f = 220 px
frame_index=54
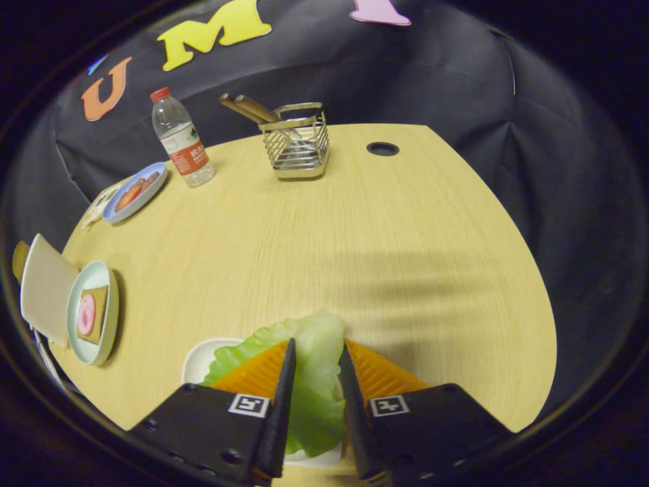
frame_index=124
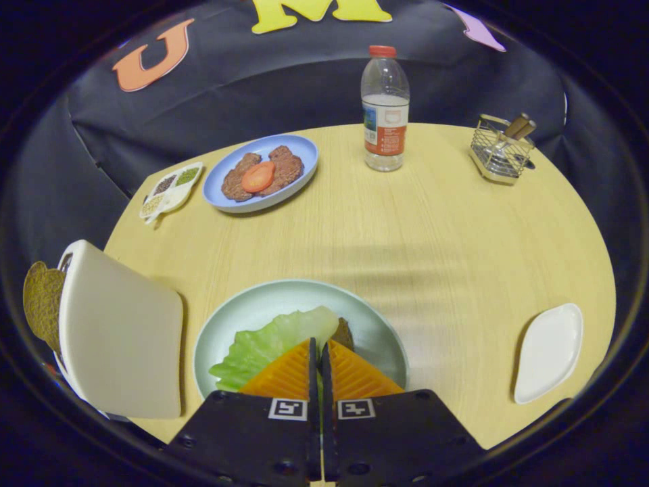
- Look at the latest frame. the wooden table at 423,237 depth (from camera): 24.0 cm
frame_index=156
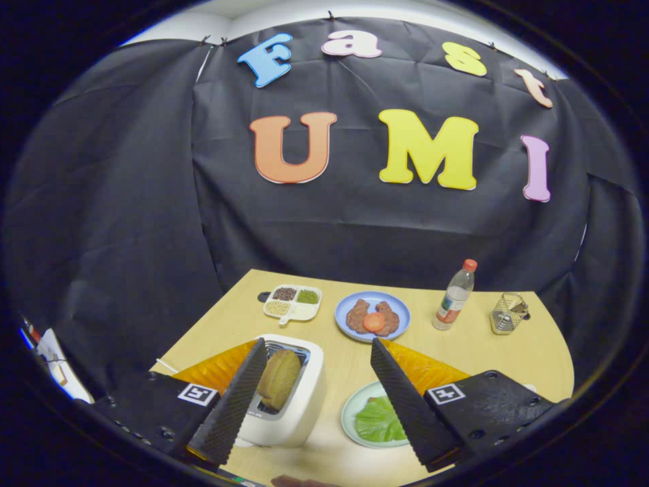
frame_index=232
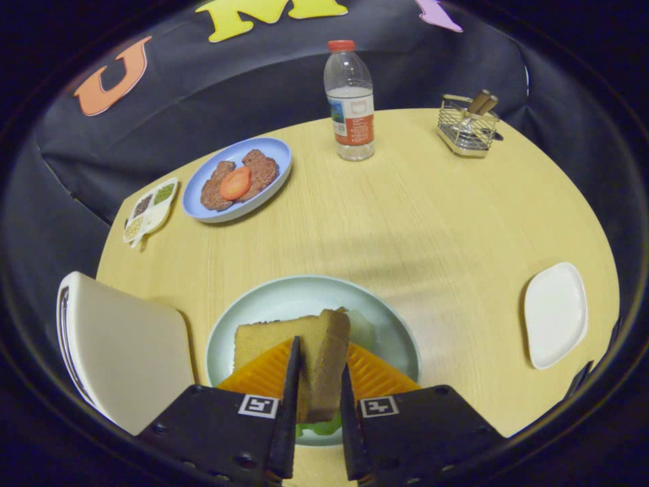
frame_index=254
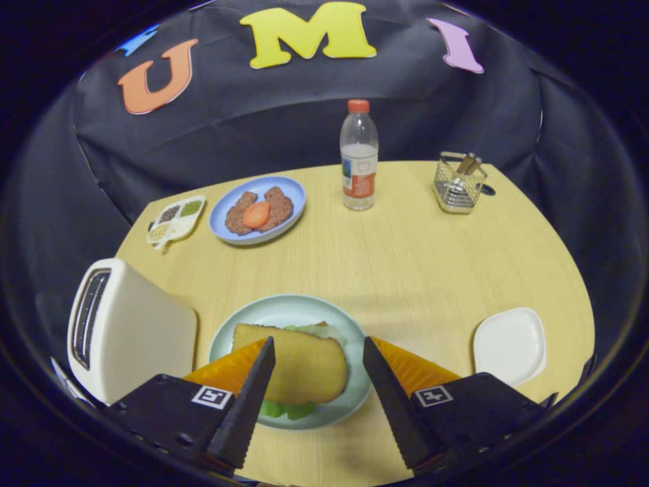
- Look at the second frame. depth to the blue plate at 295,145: 37.2 cm
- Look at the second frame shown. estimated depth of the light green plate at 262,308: 20.8 cm
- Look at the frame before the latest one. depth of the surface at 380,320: 18.0 cm
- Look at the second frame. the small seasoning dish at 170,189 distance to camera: 37.0 cm
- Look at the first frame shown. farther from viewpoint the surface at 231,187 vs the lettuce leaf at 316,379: the surface at 231,187
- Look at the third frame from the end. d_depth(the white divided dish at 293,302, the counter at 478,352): 21.9 cm
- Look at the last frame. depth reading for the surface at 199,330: 26.9 cm
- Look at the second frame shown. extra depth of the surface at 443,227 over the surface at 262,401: 18.4 cm
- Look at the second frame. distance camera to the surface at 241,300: 20.2 cm
